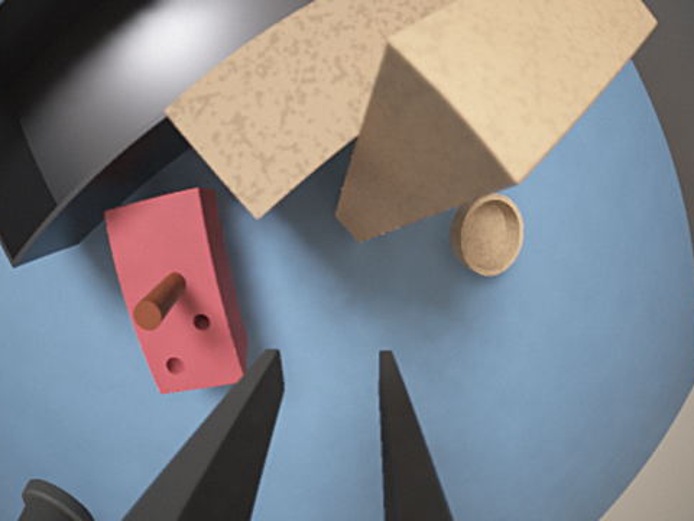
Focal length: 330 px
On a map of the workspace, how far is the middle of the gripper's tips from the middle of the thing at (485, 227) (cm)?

Approx. 13.9 centimetres.

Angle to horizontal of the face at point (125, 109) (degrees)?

Approx. 0°.

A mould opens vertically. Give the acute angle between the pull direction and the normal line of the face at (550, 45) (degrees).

Approx. 15°.

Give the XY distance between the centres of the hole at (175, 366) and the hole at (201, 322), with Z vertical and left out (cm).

Approx. 3.0 centimetres.

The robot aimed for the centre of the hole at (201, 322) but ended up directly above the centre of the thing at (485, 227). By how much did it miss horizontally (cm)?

Approx. 19.0 centimetres.

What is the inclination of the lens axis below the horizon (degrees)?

Approx. 72°.

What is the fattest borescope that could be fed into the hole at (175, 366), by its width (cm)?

Approx. 1.1 centimetres.

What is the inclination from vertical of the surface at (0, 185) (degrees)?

Approx. 0°.

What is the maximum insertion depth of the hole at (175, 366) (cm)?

Approx. 0.8 centimetres.

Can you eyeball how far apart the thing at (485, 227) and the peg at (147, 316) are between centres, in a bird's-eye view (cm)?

Approx. 19.8 centimetres.

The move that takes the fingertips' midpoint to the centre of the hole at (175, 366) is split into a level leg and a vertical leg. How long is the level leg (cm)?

Approx. 7.8 centimetres.

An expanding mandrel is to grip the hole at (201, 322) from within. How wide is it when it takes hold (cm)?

Approx. 0.9 centimetres.

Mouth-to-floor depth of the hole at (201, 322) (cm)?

Approx. 1.7 centimetres.

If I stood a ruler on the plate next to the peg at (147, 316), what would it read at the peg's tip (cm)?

Approx. 4.2 centimetres.

